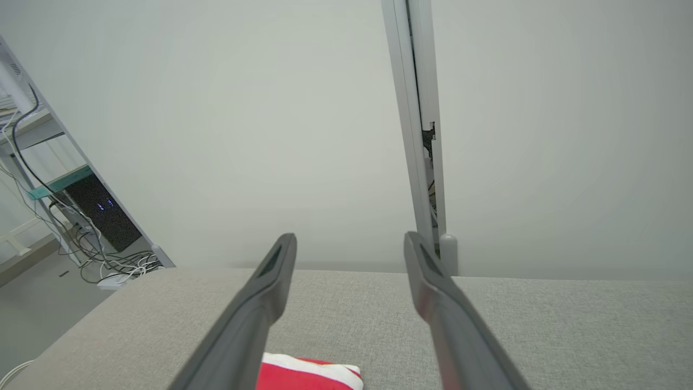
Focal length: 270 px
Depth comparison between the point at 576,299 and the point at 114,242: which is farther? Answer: the point at 114,242
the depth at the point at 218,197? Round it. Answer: 76 centimeters
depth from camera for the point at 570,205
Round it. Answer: 48 centimeters
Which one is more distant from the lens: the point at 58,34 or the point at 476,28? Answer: the point at 58,34
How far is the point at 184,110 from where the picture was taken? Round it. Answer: 63 centimeters
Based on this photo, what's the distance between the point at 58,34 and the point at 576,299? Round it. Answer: 114 centimeters
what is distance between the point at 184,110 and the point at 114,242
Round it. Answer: 126 centimeters
